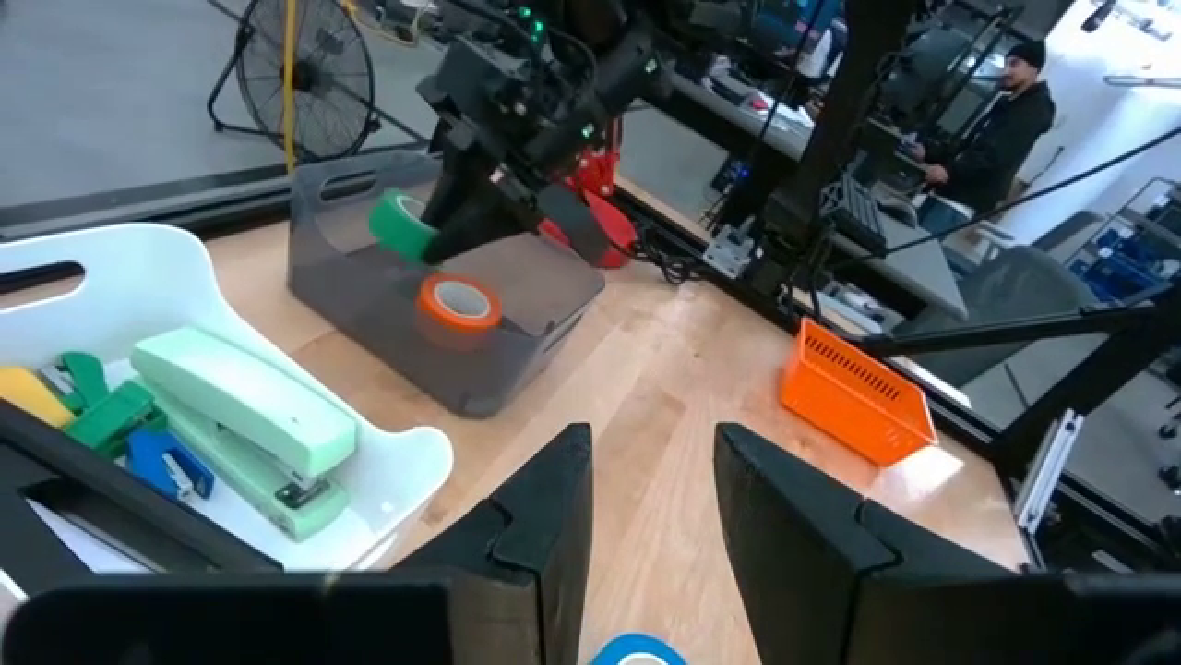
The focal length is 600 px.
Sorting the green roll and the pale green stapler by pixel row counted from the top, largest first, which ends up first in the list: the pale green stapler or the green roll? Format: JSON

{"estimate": "the pale green stapler"}

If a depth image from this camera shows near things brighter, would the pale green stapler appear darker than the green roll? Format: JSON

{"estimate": "no"}

